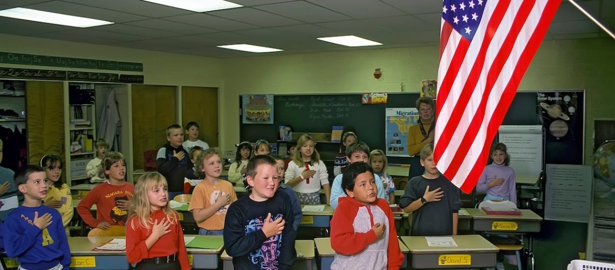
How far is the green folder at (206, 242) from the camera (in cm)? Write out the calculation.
Endpoints: (186, 243), (223, 243)
Physical size ~ 24.3 cm
Apparent size = 223 - 186 = 37 px
Focal length ~ 490 px
Depth = focal length * physical size / apparent size = 490 * 24.3 / 37 = 321.8 cm
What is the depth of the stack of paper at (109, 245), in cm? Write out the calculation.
Endpoints: (94, 248), (125, 248)
Physical size ~ 20.3 cm
Apparent size = 125 - 94 = 31 px
Depth = focal length * physical size / apparent size = 490 * 20.3 / 31 = 320.9 cm
